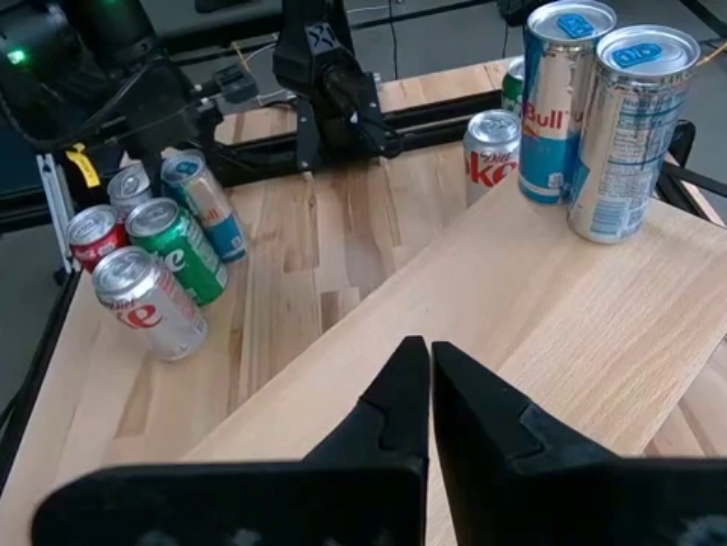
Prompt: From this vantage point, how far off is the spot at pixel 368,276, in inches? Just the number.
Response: 22.1

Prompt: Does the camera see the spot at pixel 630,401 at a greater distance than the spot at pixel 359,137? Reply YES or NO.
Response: NO.

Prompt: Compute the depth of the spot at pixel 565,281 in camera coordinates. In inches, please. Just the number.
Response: 13.2

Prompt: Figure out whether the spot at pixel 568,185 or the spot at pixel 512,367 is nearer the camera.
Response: spot at pixel 512,367

